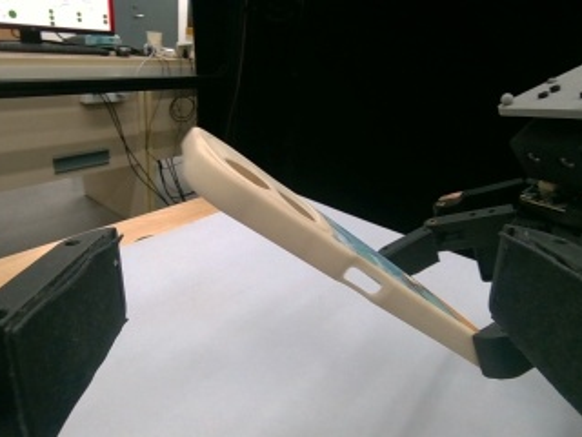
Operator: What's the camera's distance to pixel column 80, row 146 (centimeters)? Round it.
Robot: 142
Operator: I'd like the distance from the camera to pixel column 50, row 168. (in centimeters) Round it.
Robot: 136
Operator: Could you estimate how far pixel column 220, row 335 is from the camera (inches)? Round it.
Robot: 13
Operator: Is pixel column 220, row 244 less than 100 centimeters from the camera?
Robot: Yep.
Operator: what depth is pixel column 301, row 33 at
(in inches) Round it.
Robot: 57
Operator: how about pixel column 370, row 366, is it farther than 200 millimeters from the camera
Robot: Yep.
